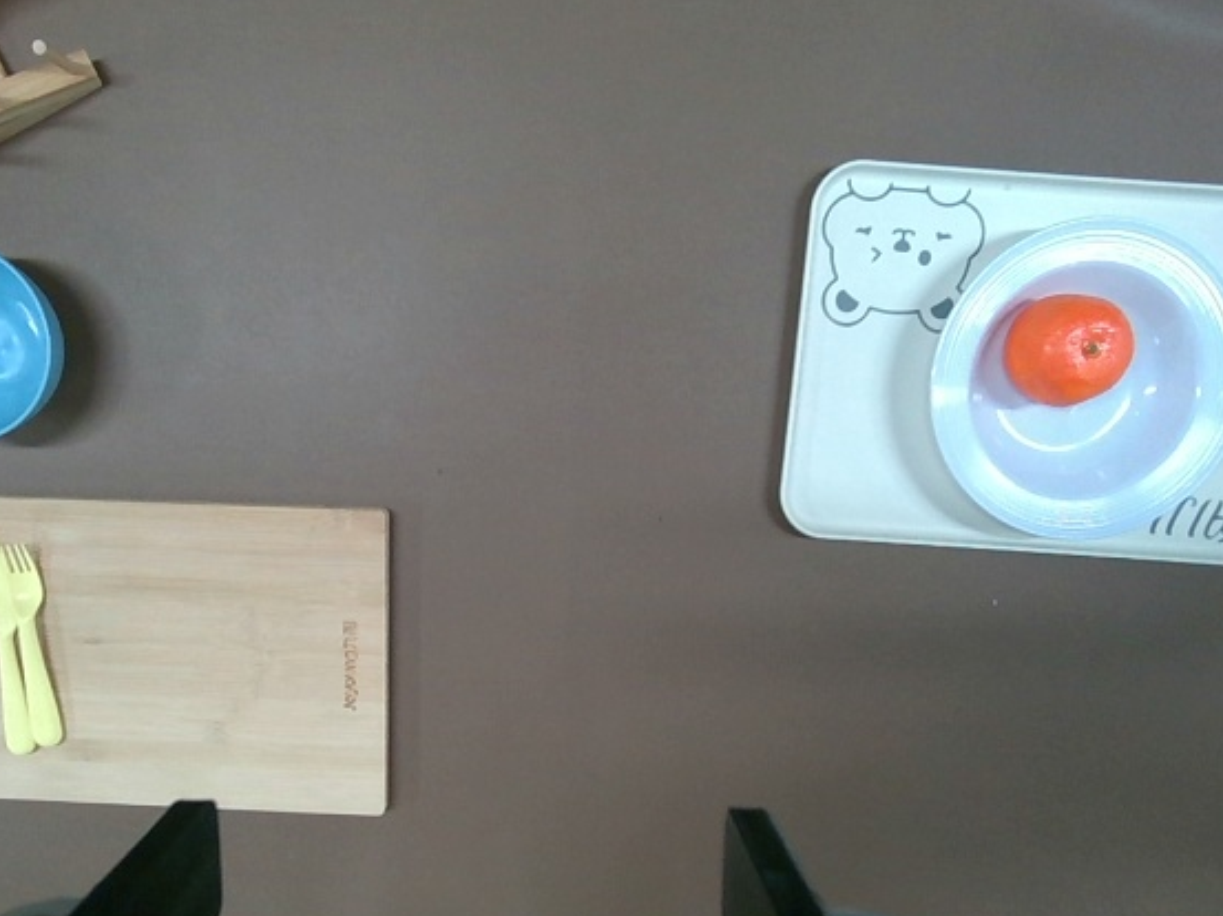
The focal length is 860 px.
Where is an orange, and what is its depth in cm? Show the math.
Location: (1073, 339)
Edge pixels: (1069, 295), (1069, 403)
Size in pixels = 403 - 295 = 108 px
Real size ≈ 7.3 cm
Distance = focal length · real size / size in pixels = 860 · 7.3 / 108 = 58.1 cm
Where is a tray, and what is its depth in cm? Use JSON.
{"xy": [865, 476], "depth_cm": 63.0}
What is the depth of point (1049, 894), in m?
0.681
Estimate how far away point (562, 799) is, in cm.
67.3
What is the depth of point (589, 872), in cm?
68.2
